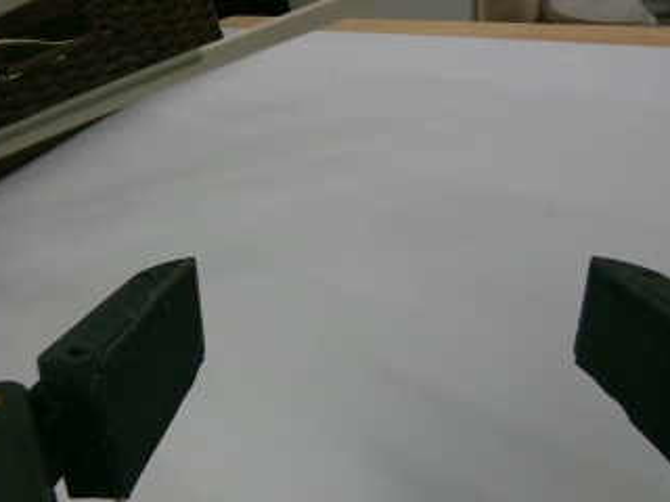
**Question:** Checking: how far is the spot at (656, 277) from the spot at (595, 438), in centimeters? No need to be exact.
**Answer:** 10

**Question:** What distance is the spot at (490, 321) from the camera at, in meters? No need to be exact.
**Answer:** 0.20

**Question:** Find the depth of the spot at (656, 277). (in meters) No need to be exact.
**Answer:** 0.08

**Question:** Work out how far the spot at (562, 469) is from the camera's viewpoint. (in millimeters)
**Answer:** 148

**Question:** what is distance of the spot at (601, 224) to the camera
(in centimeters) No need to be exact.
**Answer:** 22

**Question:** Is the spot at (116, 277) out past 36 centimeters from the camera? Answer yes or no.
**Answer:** no

